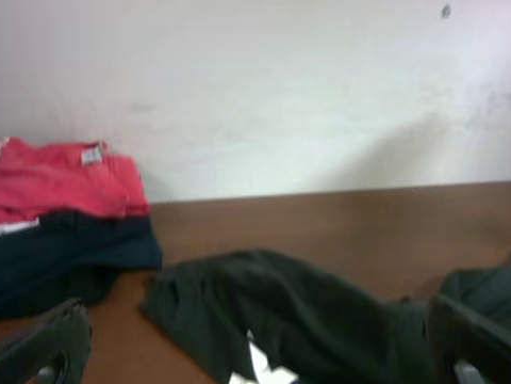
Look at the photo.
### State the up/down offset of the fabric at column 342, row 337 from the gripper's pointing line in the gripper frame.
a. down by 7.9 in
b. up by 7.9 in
a. down by 7.9 in

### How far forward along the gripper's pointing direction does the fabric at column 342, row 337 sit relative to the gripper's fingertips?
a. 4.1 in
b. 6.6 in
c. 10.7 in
b. 6.6 in

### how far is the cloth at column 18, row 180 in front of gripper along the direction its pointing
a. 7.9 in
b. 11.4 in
b. 11.4 in

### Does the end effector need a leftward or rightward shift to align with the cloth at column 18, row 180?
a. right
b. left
b. left

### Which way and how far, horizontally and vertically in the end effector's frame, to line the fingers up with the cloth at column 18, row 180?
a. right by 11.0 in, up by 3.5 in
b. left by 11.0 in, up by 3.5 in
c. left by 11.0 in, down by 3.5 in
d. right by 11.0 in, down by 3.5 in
c. left by 11.0 in, down by 3.5 in

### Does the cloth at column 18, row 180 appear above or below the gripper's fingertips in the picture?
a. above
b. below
a. above

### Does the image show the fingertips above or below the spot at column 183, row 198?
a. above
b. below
b. below

